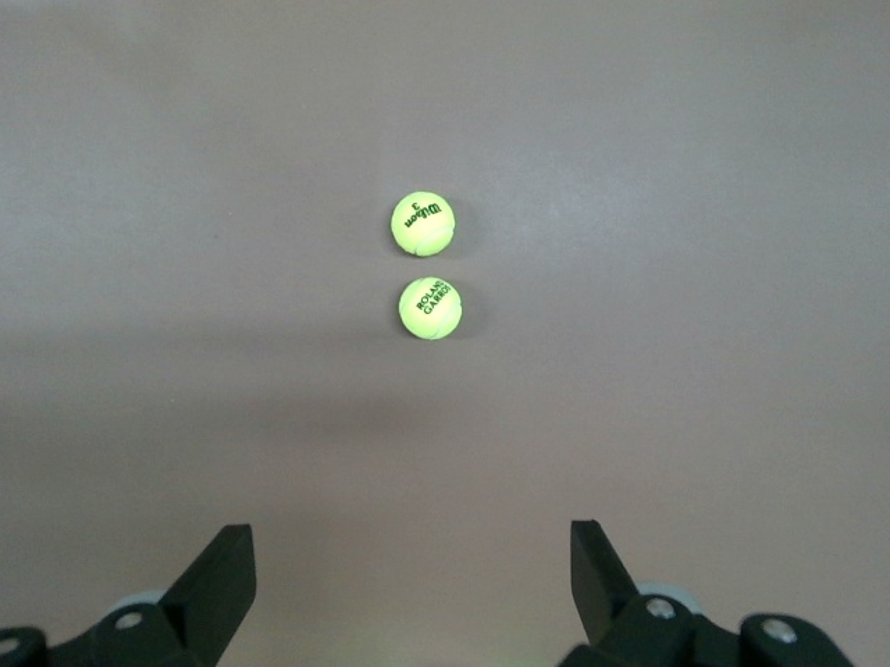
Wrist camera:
Question: what is distance of the tennis ball at column 431, row 309 to the camera
Use cm. Digits only.
Answer: 57.1

